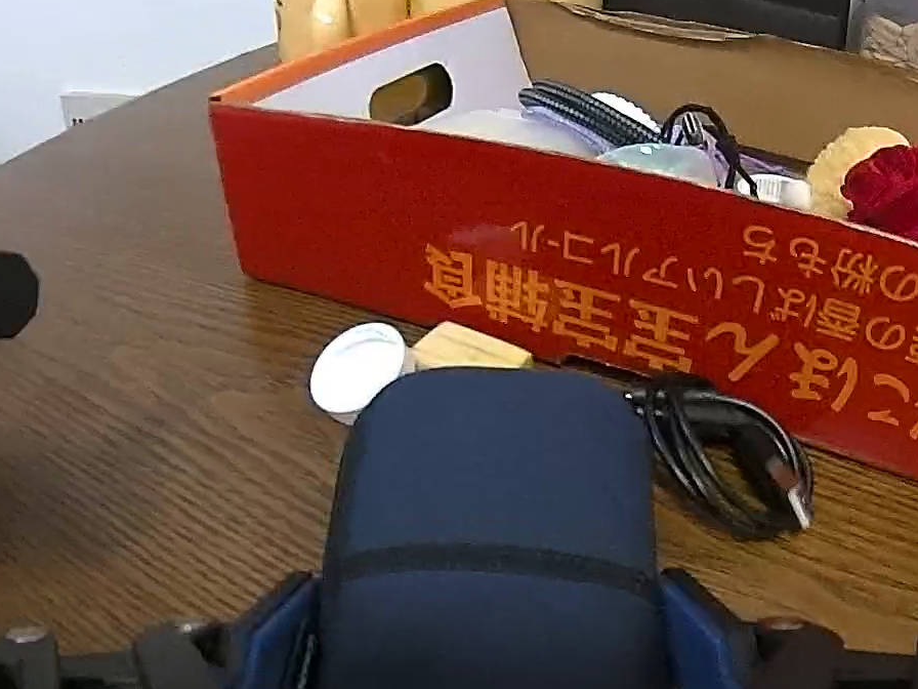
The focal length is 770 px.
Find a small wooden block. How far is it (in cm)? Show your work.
Position in the image: (449, 345)
Edges: (414, 346), (514, 345)
Size in the image = sqrt((514 - 414)^2 + (346 - 345)^2) = 100 px
True size ≈ 2.9 cm
Distance from the camera = focal length * true size / size in the image = 770 * 2.9 / 100 = 22.3 cm
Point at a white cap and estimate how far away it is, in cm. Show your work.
Position in the image: (364, 358)
Edges: (316, 404), (399, 331)
Size in the image = sqrt((399 - 316)^2 + (404 - 331)^2) = 111 px
True size ≈ 3.1 cm
Distance from the camera = focal length * true size / size in the image = 770 * 3.1 / 111 = 21.5 cm
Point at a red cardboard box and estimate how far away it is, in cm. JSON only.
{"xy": [916, 363], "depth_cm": 17.1}
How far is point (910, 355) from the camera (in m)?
0.171
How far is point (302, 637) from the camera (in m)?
0.117
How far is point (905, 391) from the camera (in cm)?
17.8
